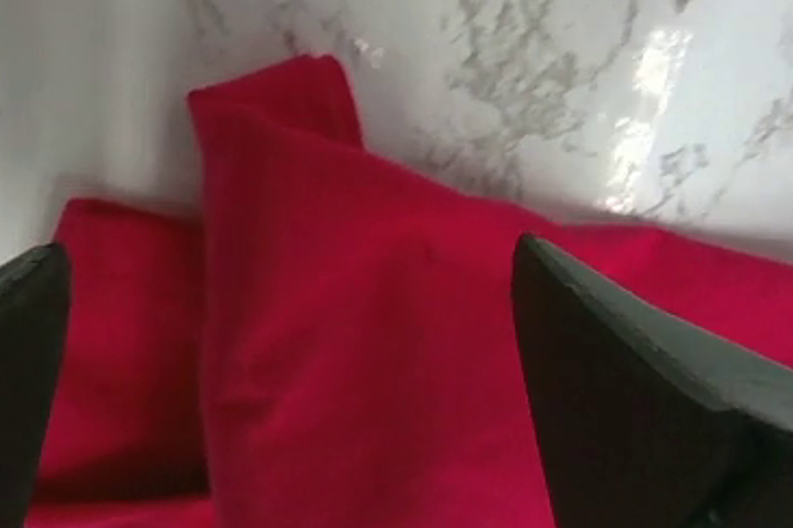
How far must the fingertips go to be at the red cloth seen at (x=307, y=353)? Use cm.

3.7 cm

